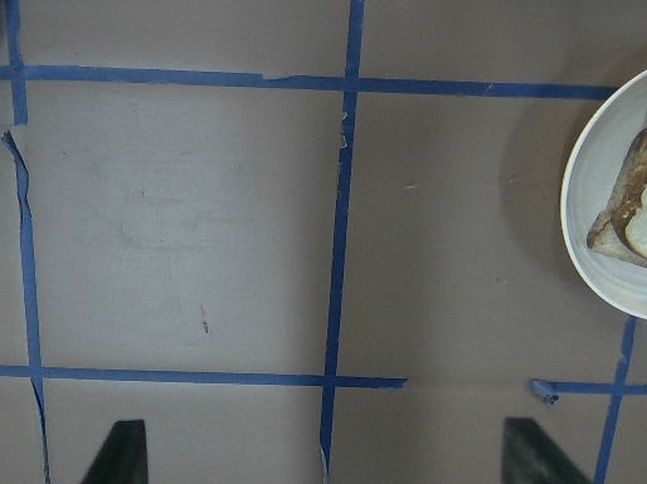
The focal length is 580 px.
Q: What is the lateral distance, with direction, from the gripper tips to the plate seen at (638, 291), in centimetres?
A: 26.7 cm right
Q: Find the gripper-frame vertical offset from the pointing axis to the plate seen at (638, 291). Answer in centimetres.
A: 2.7 cm down
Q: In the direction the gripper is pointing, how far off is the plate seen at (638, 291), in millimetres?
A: 291 mm
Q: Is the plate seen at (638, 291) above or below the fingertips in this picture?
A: above
